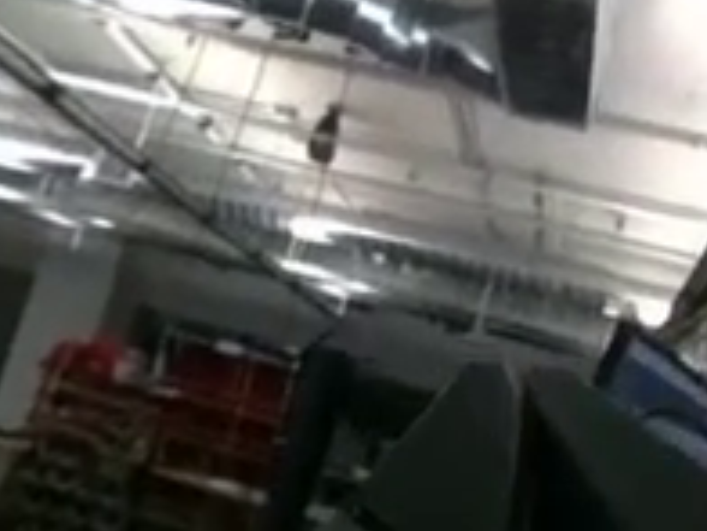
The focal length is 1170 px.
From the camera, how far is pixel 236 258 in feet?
14.94

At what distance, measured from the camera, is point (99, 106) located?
4.55 m

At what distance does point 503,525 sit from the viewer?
0.243 feet

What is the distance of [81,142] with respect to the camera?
180.35 inches

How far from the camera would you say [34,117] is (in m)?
4.56

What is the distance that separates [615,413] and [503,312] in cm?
444.3

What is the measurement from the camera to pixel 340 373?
1.28m

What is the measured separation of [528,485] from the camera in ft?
0.29

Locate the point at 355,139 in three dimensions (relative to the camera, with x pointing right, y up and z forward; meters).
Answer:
(0.012, 0.485, 4.476)

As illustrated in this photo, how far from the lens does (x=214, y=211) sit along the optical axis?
4560 millimetres

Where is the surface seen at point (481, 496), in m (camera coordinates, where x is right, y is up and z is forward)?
(0.009, -0.015, 0.077)

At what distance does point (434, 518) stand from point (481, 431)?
0.053ft

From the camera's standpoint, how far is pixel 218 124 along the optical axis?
455.9cm

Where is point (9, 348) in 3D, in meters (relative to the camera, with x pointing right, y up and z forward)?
(-1.254, -0.301, 4.363)

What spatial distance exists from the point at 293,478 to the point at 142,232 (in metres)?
3.38
